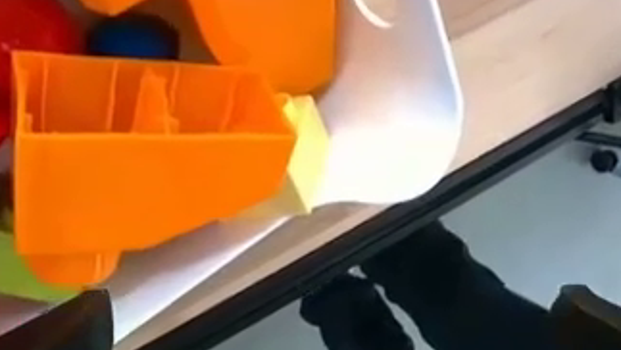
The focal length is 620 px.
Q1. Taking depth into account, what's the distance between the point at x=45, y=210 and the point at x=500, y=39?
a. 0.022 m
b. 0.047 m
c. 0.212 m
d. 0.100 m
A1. c

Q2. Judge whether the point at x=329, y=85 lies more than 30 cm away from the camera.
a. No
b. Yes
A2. a

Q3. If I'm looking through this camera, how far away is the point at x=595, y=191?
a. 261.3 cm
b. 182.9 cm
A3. b

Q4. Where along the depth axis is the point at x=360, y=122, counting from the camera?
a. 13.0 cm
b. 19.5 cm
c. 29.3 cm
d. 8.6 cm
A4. b

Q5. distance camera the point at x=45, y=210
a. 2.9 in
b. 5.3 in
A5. b

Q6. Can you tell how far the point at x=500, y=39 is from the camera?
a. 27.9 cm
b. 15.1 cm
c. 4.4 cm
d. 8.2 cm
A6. a

